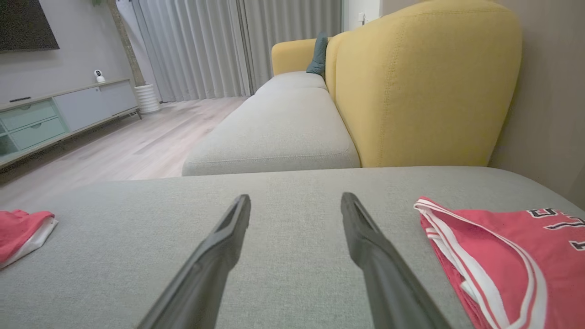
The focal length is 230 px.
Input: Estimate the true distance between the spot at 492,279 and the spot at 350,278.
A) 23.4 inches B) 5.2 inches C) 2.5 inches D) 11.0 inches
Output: B) 5.2 inches
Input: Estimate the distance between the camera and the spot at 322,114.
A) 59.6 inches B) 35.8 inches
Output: B) 35.8 inches
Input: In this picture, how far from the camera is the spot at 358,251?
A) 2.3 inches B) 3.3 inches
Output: B) 3.3 inches
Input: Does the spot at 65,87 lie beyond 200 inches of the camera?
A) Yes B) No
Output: B) No
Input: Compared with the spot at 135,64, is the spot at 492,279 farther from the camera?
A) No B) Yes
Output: A) No
